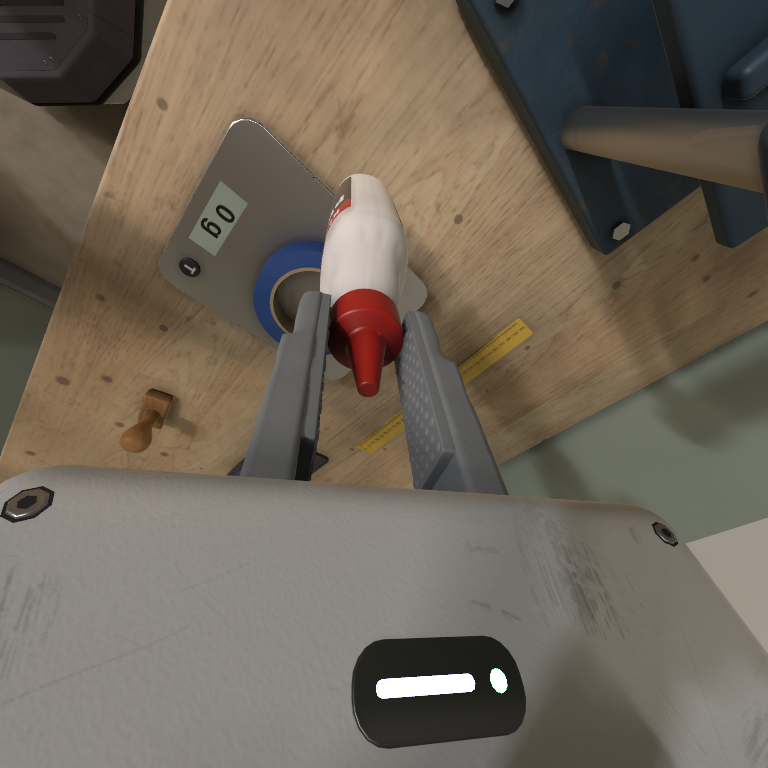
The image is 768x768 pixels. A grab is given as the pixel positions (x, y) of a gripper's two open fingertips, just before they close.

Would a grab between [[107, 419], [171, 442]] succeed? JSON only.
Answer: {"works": true}

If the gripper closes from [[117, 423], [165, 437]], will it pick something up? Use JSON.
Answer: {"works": true}

